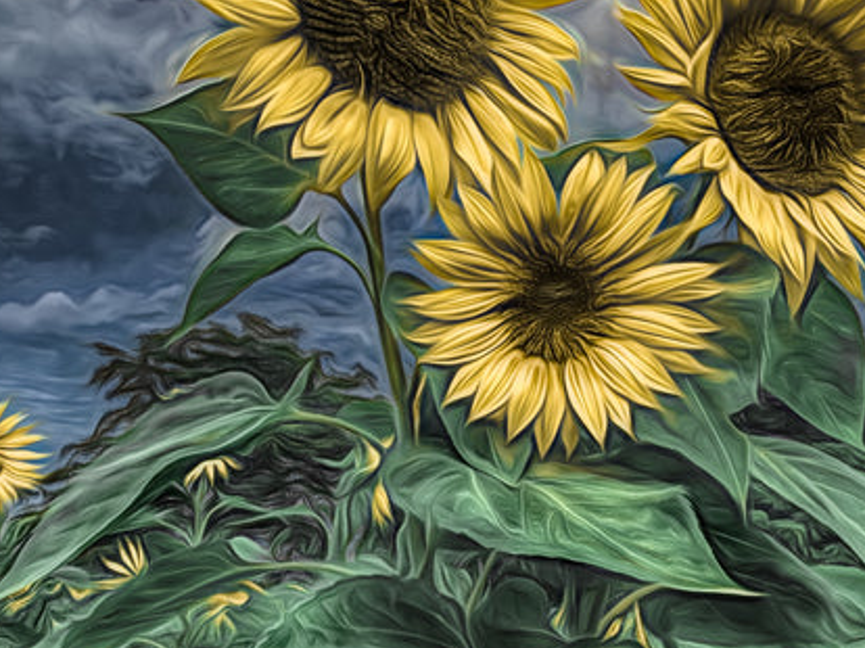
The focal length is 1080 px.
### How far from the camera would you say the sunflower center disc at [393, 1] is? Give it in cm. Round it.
46

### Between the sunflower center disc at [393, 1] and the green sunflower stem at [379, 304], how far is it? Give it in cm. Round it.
13

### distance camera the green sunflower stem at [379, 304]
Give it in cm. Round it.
44

